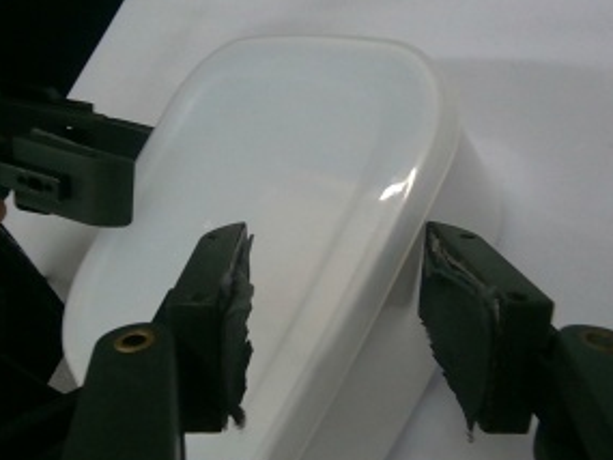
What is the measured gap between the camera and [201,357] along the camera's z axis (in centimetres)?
6.9

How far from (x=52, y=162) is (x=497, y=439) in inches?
6.15

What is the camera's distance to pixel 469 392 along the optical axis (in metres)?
0.08

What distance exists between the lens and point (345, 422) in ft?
0.38

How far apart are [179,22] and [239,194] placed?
26.8 cm

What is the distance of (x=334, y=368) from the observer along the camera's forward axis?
0.10 m

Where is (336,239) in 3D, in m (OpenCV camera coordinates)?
(0.006, 0.002, 0.102)

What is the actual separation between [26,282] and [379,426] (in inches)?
12.16

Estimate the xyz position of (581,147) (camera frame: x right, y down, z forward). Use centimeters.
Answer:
(8.3, -2.5, 14.2)

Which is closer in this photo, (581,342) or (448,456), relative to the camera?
(581,342)

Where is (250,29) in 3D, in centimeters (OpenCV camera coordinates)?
(-3.4, -12.1, 28.1)

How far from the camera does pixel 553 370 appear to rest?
0.07 metres

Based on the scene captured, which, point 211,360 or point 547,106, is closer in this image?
point 211,360

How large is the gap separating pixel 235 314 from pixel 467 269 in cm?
4.0

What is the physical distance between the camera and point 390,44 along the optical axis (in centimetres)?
11.3

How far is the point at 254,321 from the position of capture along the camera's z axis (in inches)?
4.27

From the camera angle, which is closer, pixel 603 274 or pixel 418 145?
pixel 418 145

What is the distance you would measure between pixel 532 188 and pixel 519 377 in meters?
0.09

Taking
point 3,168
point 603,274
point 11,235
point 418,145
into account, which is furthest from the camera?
point 11,235

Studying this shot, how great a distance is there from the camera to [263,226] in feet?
0.39

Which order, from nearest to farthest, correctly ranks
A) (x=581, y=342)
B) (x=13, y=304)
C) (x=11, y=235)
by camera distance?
(x=581, y=342)
(x=13, y=304)
(x=11, y=235)

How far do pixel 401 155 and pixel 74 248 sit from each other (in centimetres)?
28.3

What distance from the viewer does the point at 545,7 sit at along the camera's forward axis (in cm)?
16.6
